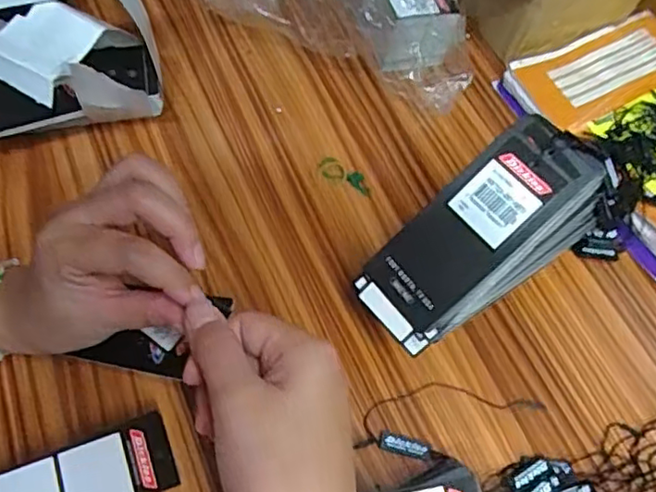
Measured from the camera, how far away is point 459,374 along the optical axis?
364 millimetres

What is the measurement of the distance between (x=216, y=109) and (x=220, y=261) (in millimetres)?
127

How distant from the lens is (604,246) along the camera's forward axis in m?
0.411

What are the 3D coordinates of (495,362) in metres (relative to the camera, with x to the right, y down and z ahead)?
(0.099, 0.069, 0.368)

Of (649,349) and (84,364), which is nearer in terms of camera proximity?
(84,364)

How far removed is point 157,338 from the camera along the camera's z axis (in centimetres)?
32.5

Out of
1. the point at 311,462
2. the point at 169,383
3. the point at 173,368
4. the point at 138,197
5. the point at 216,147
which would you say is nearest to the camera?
the point at 311,462

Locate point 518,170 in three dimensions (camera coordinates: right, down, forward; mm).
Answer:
(96, -38, 313)

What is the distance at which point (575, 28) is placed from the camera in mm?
486

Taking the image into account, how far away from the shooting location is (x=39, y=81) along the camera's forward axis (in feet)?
1.108

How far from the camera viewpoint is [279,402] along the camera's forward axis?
223mm

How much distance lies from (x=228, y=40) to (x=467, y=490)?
370 millimetres

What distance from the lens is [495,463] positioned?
1.127ft

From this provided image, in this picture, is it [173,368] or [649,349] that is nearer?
[173,368]

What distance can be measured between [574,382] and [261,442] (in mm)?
227

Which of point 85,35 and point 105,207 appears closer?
point 105,207

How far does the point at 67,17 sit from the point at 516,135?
266 millimetres

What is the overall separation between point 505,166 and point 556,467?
164 mm

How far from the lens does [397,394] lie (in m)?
0.355

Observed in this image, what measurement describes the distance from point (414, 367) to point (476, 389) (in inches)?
1.48

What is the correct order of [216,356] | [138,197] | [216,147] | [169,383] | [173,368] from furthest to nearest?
1. [216,147]
2. [169,383]
3. [173,368]
4. [138,197]
5. [216,356]

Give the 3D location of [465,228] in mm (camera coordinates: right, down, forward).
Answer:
(72, -9, 323)

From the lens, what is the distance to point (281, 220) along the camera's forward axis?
415 millimetres
